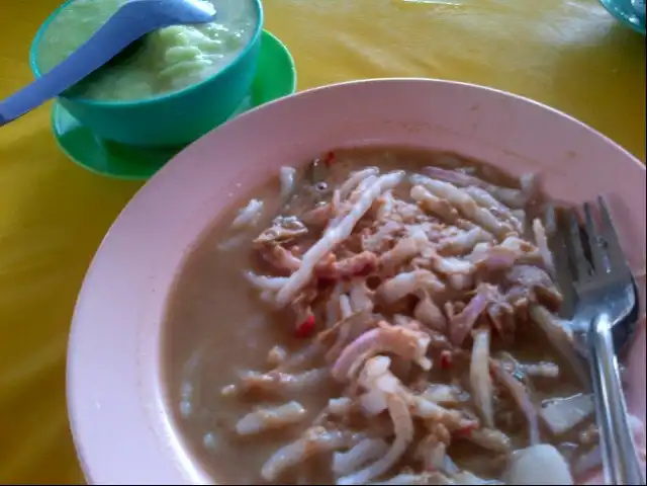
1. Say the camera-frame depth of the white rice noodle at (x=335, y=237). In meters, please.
Somewhere near 0.400 m.
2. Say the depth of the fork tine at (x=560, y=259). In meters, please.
Somewhere near 0.383 m.
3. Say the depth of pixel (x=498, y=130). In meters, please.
Somewhere near 0.419 m.
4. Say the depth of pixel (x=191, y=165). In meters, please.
Somewhere near 0.415 m.
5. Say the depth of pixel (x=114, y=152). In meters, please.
Somewhere near 0.458 m.
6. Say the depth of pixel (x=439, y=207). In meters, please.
Somewhere near 0.413 m.
